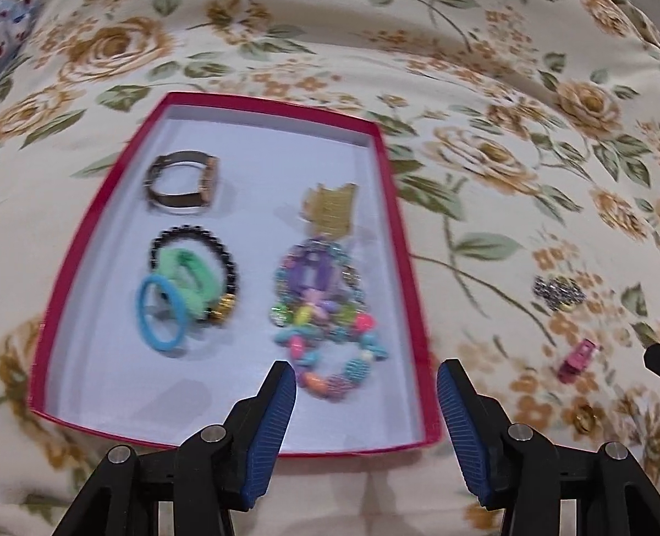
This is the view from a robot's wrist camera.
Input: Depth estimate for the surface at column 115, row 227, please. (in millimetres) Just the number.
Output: 204
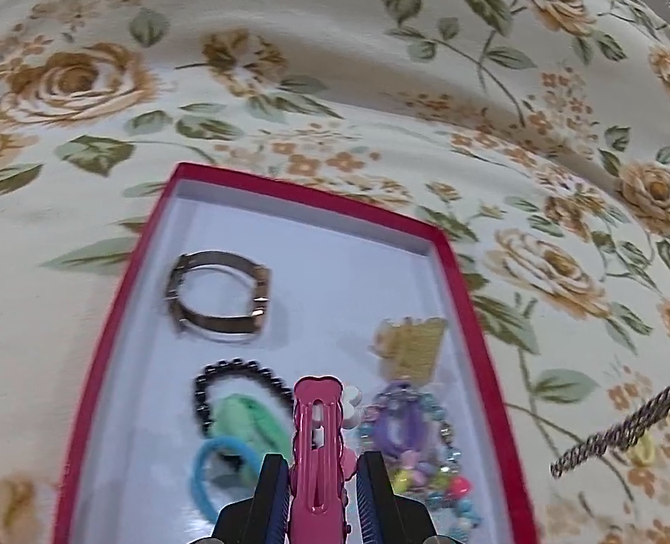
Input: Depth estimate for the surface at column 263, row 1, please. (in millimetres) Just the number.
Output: 426
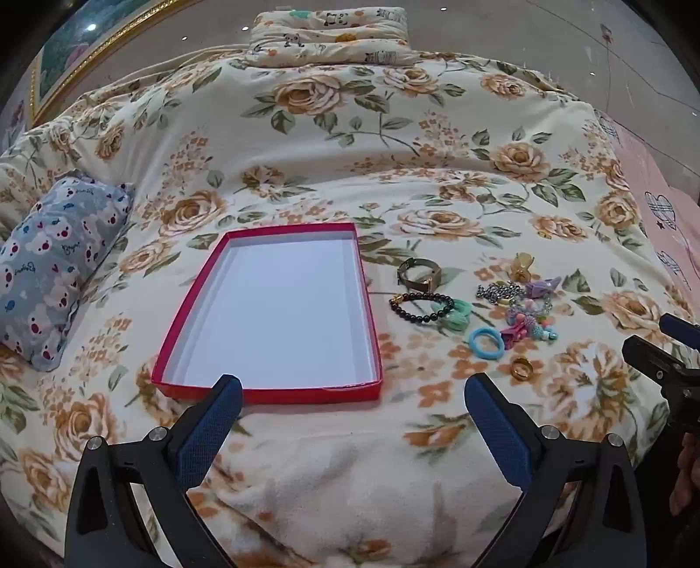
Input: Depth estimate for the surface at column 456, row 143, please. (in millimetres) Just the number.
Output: 573
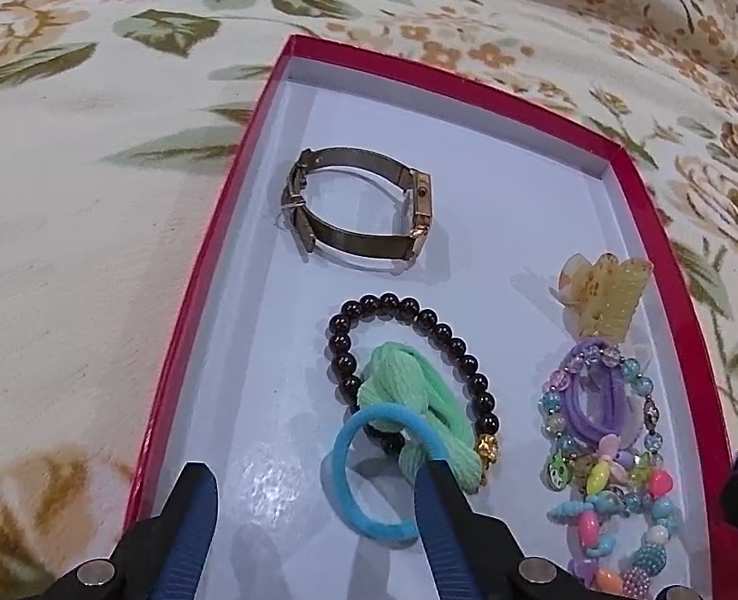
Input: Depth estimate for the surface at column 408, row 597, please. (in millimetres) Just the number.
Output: 134
